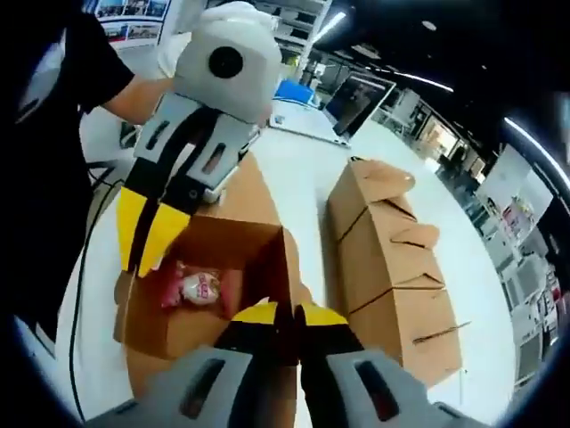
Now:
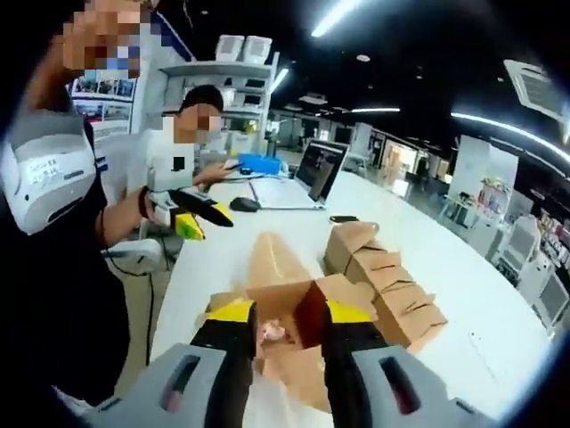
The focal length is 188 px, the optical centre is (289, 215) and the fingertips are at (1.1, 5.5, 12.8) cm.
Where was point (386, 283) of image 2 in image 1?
[405, 271]
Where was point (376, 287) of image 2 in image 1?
[389, 272]
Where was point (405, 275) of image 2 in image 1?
[434, 268]
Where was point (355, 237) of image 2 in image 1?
[378, 183]
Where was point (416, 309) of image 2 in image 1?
[435, 337]
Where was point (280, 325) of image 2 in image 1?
[214, 285]
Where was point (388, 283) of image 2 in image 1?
[409, 272]
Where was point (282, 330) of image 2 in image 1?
[213, 295]
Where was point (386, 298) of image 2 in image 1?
[399, 299]
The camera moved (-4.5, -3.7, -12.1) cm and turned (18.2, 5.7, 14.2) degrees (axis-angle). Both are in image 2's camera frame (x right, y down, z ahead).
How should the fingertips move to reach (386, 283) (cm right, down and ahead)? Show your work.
Match in image 1: (405, 271)
Lens distortion: large, but it mostly cancels out here
With the camera's turn undone = (405, 271) rotated by (-18.2, -5.7, -14.2) degrees = (412, 306)
Disparity in x = 412 − 386 = 26 px
Pixels from centre = 412 − 289 = 123 px
Depth = (focal length × move right − pixels from centre × move ahead) ÷ disparity = (188 × (-4.5) − 123 × (-12.1)) ÷ 26 = (-846 − (-1488.3)) ÷ 26 = 642.3 ÷ 26 = 24.7 cm
Right of the camera ≈ 14.7 cm
Down from the camera ≈ 10.4 cm
From the fingertips = (right, down, depth) − fingertips = (14.7, 10.4, 24.7) − (1.1, 5.5, 12.8) = (13.6, 4.9, 11.9) cm
Between the fingers? no
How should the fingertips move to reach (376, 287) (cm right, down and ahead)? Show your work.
Match in image 1: (389, 272)
Lens distortion: too large to triangulate
Estimated depth ≈ 24.5 cm
Right of the camera ≈ 13.0 cm
Down from the camera ≈ 10.8 cm
From the fingertips = (right, down, depth) − fingertips = (13.0, 10.8, 24.5) − (1.1, 5.5, 12.8) = (11.9, 5.3, 11.7) cm
Between the fingers? no
